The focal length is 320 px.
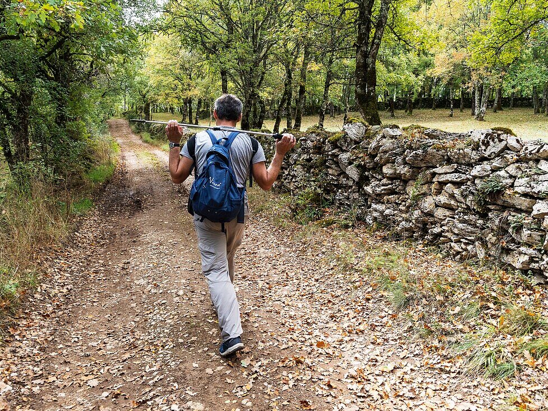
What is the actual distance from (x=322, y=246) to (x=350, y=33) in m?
8.06

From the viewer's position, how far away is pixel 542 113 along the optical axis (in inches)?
1236

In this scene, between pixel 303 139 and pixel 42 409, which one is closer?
pixel 42 409

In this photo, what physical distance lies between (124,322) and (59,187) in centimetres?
625

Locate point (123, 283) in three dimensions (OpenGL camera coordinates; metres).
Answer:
(-2.69, -1.39, -5.76)

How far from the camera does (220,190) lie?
10.6 ft

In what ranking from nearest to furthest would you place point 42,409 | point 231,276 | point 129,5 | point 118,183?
point 42,409, point 231,276, point 129,5, point 118,183

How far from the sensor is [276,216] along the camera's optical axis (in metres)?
9.23

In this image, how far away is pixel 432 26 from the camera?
1929cm

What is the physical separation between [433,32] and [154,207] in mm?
19688

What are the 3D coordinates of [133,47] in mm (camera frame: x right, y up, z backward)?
(-4747, 5335, -10938)

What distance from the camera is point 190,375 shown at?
3369mm

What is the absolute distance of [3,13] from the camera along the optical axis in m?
5.63

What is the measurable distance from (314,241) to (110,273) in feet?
13.8

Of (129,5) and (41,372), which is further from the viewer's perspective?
(129,5)

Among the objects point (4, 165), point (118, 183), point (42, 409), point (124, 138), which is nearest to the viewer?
point (42, 409)

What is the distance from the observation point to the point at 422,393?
10.7ft

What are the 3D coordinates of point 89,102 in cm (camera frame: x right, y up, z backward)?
(-712, 398, -1247)

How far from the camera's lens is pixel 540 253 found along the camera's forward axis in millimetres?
4427

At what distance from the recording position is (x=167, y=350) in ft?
12.6

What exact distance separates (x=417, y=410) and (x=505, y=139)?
427cm

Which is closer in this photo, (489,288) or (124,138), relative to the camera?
(489,288)

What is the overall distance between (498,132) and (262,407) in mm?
5354
